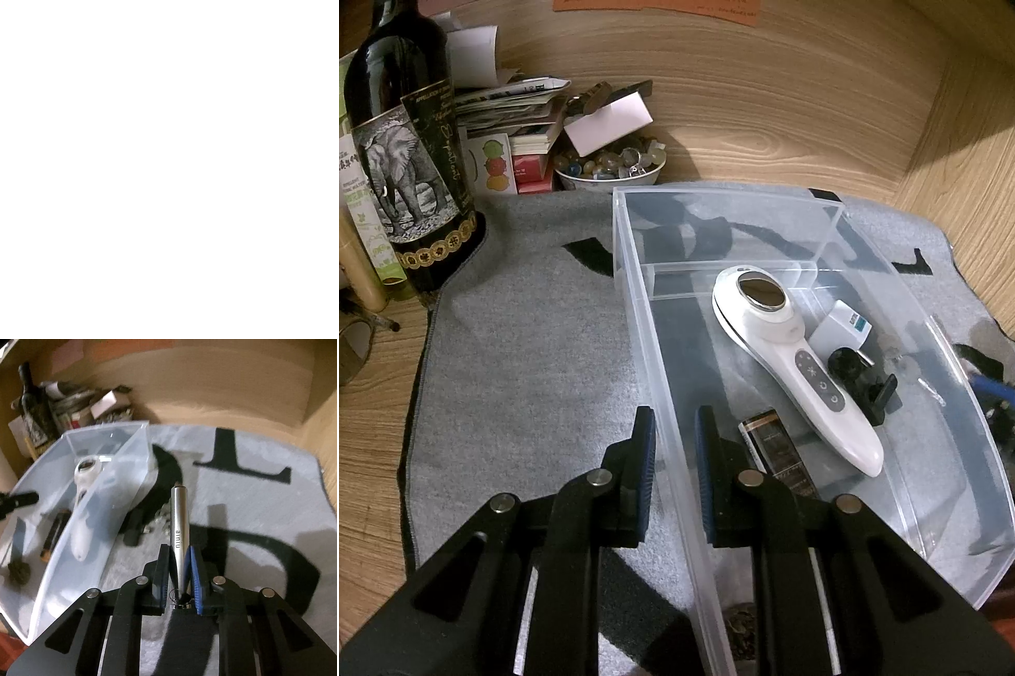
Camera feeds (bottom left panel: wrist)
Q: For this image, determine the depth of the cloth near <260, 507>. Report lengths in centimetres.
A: 17.8 centimetres
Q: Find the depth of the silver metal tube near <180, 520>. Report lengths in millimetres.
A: 120 millimetres
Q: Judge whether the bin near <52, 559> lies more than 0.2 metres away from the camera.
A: no
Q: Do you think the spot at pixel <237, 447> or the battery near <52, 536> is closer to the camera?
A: the battery near <52, 536>
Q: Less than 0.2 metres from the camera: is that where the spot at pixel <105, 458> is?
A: no
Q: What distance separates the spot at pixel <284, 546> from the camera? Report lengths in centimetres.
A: 14.0 centimetres
